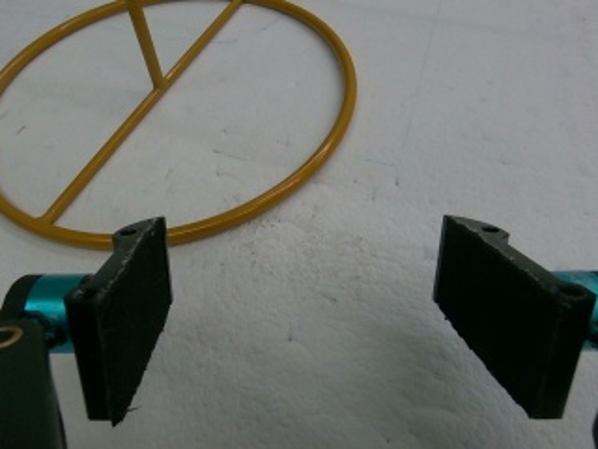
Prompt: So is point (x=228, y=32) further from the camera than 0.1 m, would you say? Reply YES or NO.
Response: YES.

